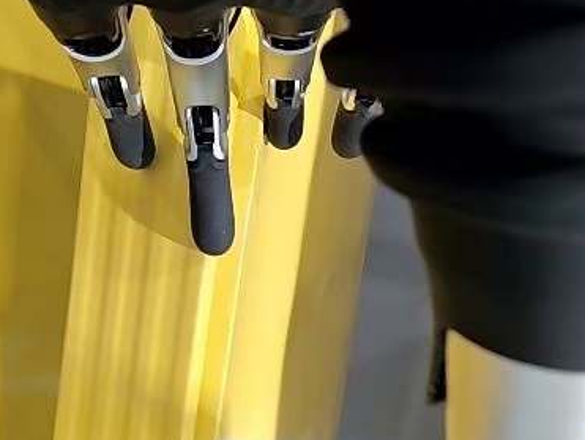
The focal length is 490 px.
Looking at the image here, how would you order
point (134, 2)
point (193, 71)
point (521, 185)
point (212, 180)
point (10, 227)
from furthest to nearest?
point (10, 227) > point (212, 180) > point (193, 71) > point (134, 2) > point (521, 185)

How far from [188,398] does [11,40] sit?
1.043 feet

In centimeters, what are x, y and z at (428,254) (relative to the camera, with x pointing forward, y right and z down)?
(6.8, 1.8, 0.5)

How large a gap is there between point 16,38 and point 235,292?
0.30m

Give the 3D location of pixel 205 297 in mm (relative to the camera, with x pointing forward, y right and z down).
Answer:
(168, -30, 27)

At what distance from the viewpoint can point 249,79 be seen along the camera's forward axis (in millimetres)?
184

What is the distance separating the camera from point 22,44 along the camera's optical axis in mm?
362

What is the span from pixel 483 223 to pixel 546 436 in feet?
0.10

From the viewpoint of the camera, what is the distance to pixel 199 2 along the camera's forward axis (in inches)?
3.46

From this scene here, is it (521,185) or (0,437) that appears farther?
(0,437)

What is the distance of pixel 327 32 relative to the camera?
0.724 ft

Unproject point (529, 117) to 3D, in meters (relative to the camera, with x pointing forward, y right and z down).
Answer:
(0.052, 0.023, -0.010)

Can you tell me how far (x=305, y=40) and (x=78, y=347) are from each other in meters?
0.13

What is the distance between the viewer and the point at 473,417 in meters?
0.07

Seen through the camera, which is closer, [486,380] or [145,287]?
[486,380]

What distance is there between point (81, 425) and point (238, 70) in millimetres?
142

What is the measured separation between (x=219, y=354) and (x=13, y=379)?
11.92 inches

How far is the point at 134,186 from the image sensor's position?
6.52 inches

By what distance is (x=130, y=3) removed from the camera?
8.9cm

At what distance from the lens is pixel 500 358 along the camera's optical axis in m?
0.07

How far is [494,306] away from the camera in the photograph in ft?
0.20

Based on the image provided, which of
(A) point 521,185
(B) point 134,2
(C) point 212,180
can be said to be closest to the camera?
(A) point 521,185

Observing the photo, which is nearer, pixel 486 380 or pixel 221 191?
pixel 486 380
